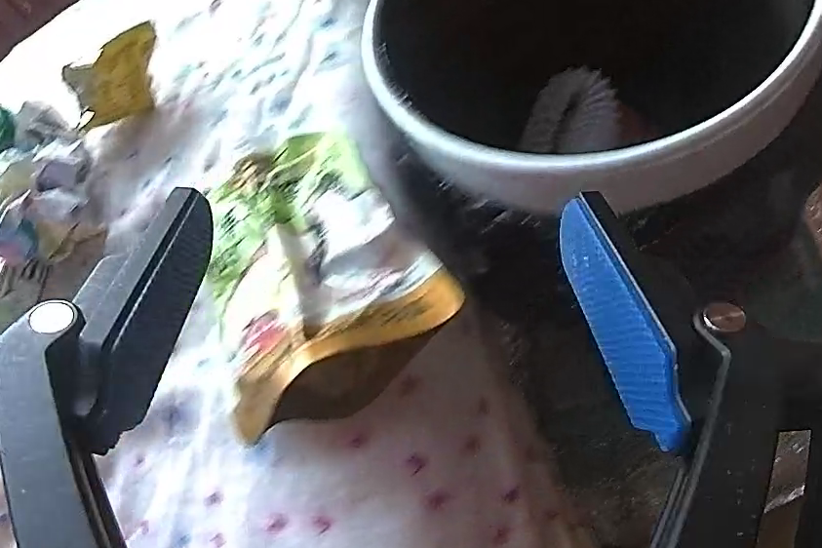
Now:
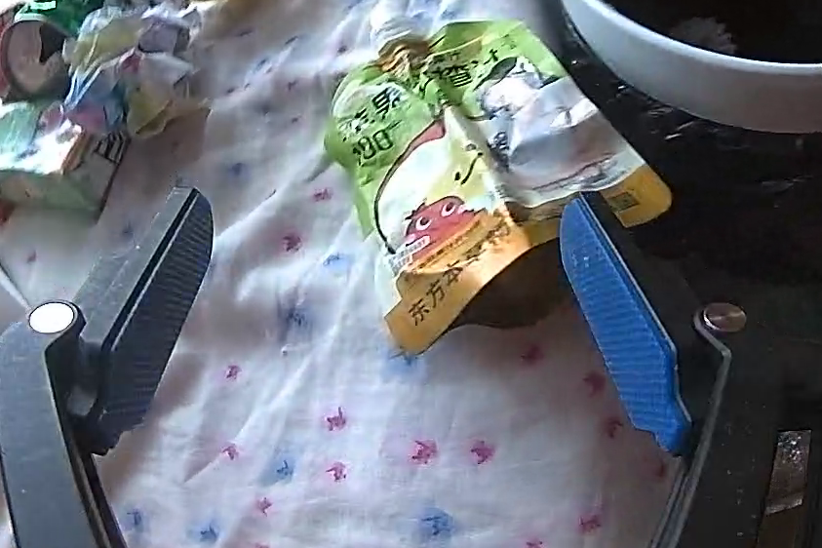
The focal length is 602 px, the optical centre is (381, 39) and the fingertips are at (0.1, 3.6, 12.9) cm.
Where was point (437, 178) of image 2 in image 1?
[264, 292]
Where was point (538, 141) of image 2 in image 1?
[347, 254]
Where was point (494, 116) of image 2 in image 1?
[313, 232]
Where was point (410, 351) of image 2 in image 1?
[251, 442]
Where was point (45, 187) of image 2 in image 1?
out of view
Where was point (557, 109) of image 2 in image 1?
[363, 222]
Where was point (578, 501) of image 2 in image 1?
out of view
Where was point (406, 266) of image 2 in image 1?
[240, 371]
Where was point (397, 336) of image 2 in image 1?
[241, 430]
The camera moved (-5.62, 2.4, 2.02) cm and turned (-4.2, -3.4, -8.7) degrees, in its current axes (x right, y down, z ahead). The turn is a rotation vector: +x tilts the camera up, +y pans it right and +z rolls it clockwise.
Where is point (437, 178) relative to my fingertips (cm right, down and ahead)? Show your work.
Match in image 1: (264, 292)
Lens distortion: too large to triangulate
Depth by eye ≈ 17.5 cm
Right of the camera = (x - centre x) · depth / focal length = (437 - 381) · 17.5 / 602 = 1.6 cm
Down from the camera = (y - centre y) · depth / focal length = (178 - 39) · 17.5 / 602 = 4.0 cm
Offset = (right, down, depth) - fingertips = (1.6, 4.0, 17.5) - (0.1, 3.6, 12.9) = (1.5, 0.4, 4.6) cm
Between the fingers? no
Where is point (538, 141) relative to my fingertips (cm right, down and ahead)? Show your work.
Match in image 1: (347, 254)
Lens distortion: small
With the camera's turn undone = (347, 254) rotated by (4.2, 3.4, 8.7) degrees = (355, 200)
Disparity in x = 355 - 538 = -183 px
Pixels from centre = 355 - 381 = -26 px
Depth = (focal length · move right - pixels from centre · move ahead) / disparity = (602 · (-5.62) - (-26) · 2.02) / (-183) = (-3383.24 - (-52.52)) / (-183) = -3330.72 / (-183) = 18.2 cm
Right of the camera ≈ 4.9 cm
Down from the camera ≈ 3.2 cm
Offset = (right, down, depth) - fingertips = (4.9, 3.2, 18.2) - (0.1, 3.6, 12.9) = (4.8, -0.4, 5.3) cm
Between the fingers? no
